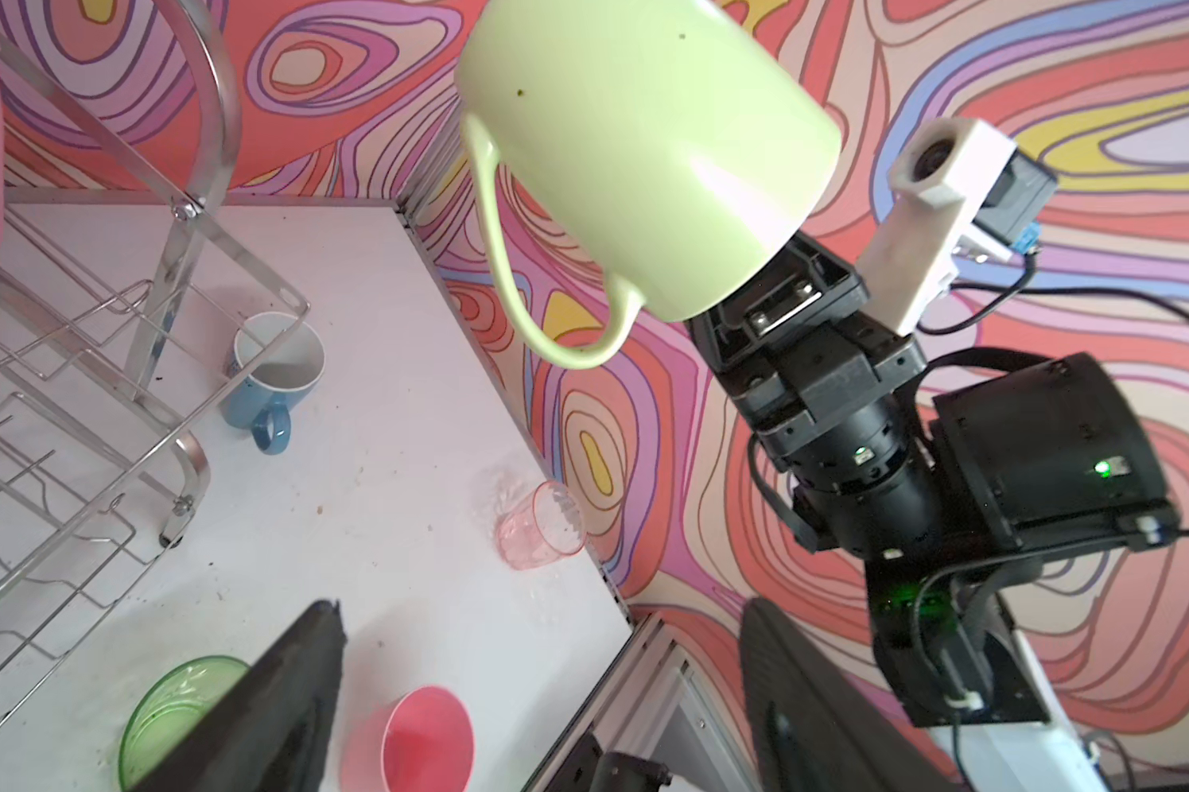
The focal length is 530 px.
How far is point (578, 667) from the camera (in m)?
0.643
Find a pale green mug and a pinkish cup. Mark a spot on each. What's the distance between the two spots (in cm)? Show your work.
Pale green mug: at (655, 130), depth ≈ 14.6 cm
Pinkish cup: at (406, 762), depth ≈ 46.1 cm
Difference in the image plane ≈ 42.8 cm
Depth difference = 46.1 − 14.6 = 31.5 cm
Distance = √(difference in the image plane² + depth difference²) = √(42.8² + 31.5²) = 53.1 cm
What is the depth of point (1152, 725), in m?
0.486
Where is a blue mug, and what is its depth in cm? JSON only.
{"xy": [258, 405], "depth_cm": 49.0}
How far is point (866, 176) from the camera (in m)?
0.544
